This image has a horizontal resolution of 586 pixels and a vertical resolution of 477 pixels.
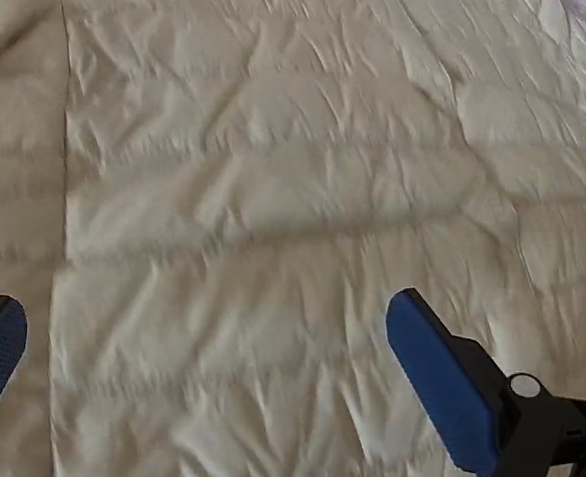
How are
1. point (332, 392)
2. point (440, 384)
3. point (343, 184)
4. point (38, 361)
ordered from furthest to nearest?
1. point (343, 184)
2. point (332, 392)
3. point (38, 361)
4. point (440, 384)

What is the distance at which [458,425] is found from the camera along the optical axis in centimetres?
8.0

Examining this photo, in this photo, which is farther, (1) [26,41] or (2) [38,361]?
(1) [26,41]

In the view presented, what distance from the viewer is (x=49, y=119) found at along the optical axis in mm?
151

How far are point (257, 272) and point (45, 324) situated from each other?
0.248 feet

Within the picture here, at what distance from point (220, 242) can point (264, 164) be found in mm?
37

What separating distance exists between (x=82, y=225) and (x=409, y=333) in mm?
113

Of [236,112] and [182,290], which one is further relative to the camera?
[236,112]

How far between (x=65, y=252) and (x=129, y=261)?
2.4 cm

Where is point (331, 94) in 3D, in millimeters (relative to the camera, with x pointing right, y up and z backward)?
(20, 67, -197)

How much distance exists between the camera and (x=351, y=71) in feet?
0.69

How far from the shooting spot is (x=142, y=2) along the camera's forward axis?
191mm

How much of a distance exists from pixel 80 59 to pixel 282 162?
0.10m

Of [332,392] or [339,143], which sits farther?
[339,143]

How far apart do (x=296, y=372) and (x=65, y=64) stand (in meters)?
0.16

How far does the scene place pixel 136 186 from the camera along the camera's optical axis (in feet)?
0.50

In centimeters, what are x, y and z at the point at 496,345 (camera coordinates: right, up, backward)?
(8.9, -4.8, -17.0)

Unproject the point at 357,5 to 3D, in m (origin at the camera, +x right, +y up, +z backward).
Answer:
(0.045, 0.140, -0.239)

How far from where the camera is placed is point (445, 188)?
188 millimetres

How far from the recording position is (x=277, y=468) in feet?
0.44

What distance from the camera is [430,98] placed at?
220 millimetres

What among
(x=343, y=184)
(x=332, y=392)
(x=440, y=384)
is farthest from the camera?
(x=343, y=184)

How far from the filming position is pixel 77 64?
0.17 m
